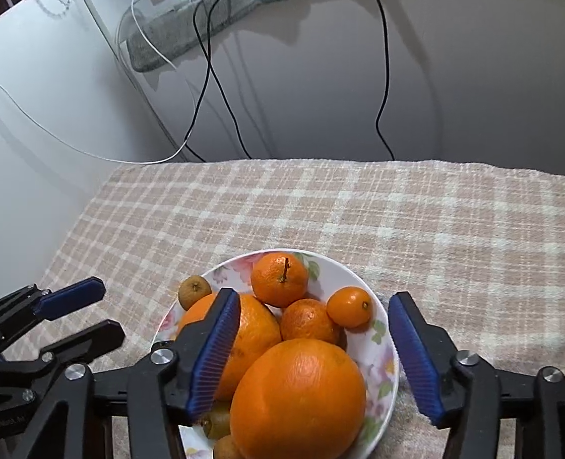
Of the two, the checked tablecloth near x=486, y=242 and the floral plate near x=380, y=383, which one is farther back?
the checked tablecloth
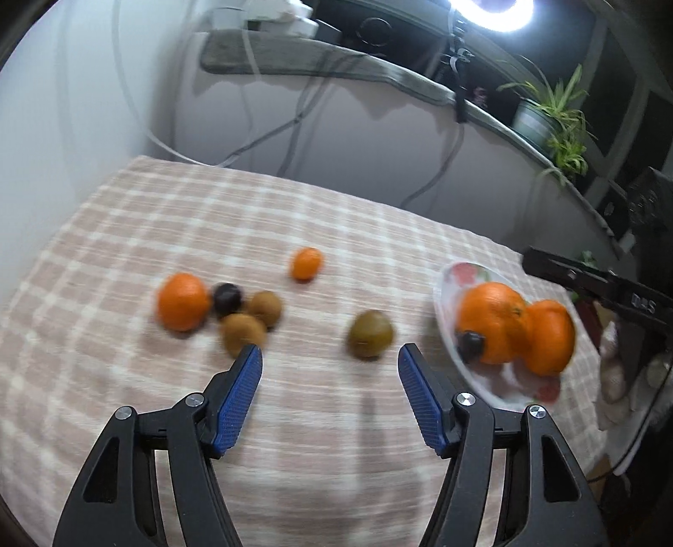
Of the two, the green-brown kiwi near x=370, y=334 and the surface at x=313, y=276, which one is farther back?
the surface at x=313, y=276
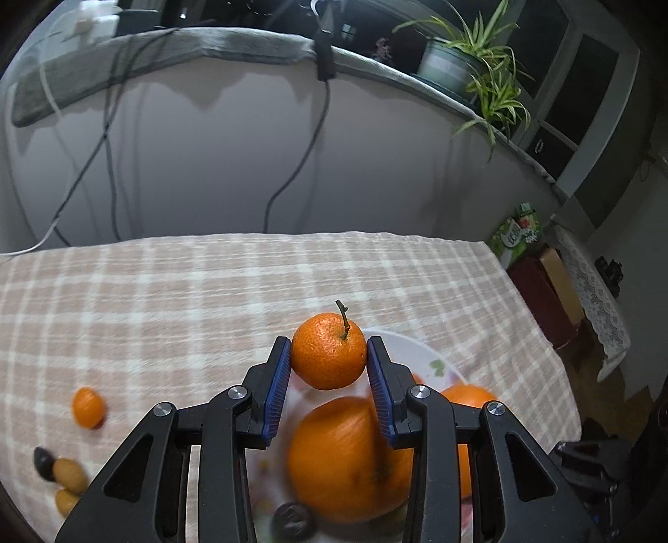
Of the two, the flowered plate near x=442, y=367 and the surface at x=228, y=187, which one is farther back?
the surface at x=228, y=187
